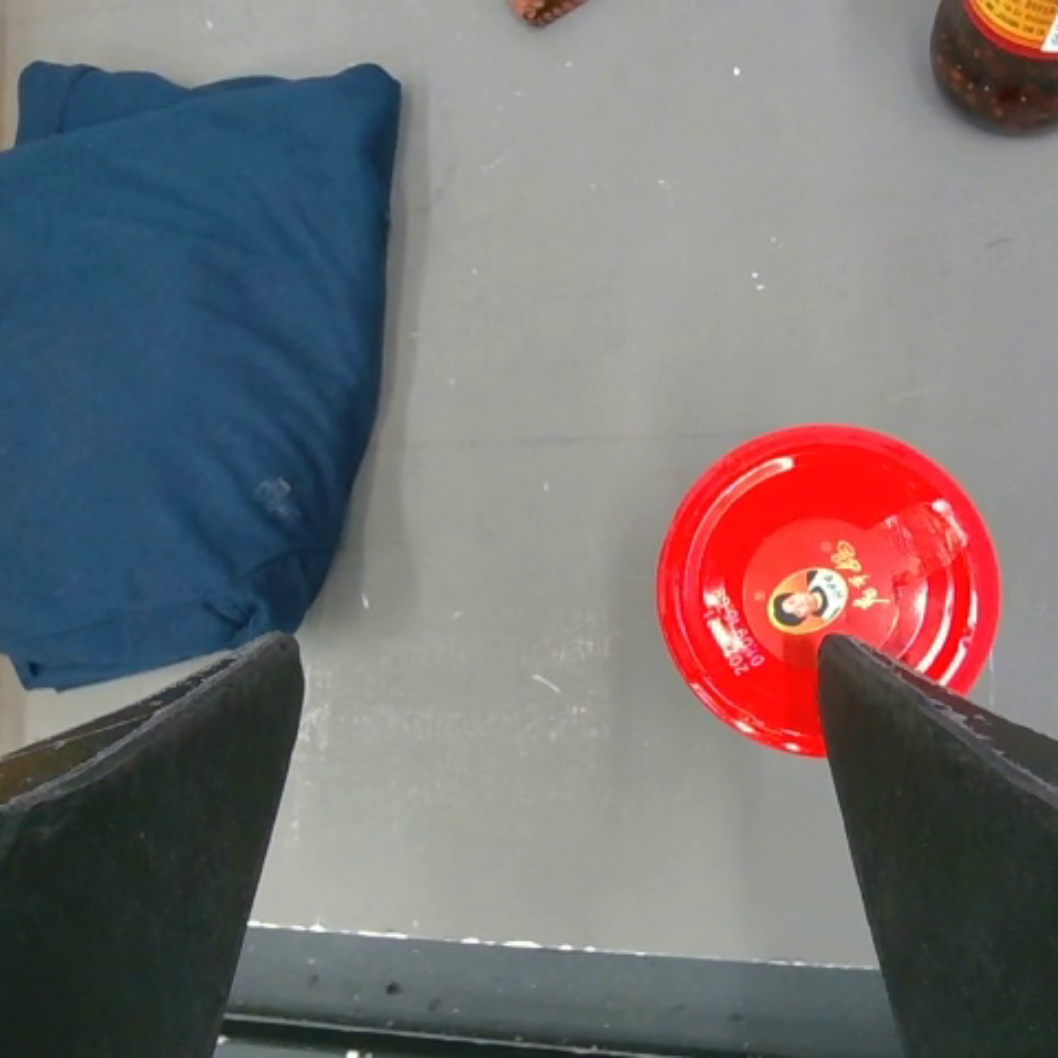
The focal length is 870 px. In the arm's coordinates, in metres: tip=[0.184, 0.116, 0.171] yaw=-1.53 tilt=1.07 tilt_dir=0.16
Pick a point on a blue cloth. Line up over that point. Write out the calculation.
Blue cloth: at (170, 292)
Where the gripper would land: (664, 677)
Error right in the picture ≈ -0.179 m
Error up in the picture ≈ 0.142 m
Picture right, in the arm's axes = (cos(yaw), sin(yaw)) = (cos(-1.53), sin(-1.53)) = (0.041, -0.999)
Picture up, in the arm's axes = (-sin(yaw), cos(yaw)) = (0.999, 0.041)
Move = error right · picture right + error up · picture up = -0.179 · (0.041, -0.999) + 0.142 · (0.999, 0.041) = (0.135, 0.185) m
Target = tip + move = (0.184, 0.116) + (0.135, 0.185) = (0.319, 0.301) m
Length of the move = √(0.135² + 0.185²) = 0.229 m
Lined up to begin with (within 0.02 m)? 0.229 ≥ 0.02, so no
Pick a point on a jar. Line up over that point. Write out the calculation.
Jar: at (1017, 65)
Where the gripper would land: (664, 677)
Error right in the picture ≈ 0.122 m
Error up in the picture ≈ 0.192 m
Picture right, in the arm's axes = (cos(yaw), sin(yaw)) = (cos(-1.53), sin(-1.53)) = (0.041, -0.999)
Picture up, in the arm's axes = (-sin(yaw), cos(yaw)) = (0.999, 0.041)
Move = error right · picture right + error up · picture up = 0.122 · (0.041, -0.999) + 0.192 · (0.999, 0.041) = (0.197, -0.114) m
Target = tip + move = (0.184, 0.116) + (0.197, -0.114) = (0.381, 0.002) m
Length of the move = √(0.197² + (-0.114)²) = 0.228 m
Lined up to begin with (within 0.02 m)? 0.228 ≥ 0.02, so no
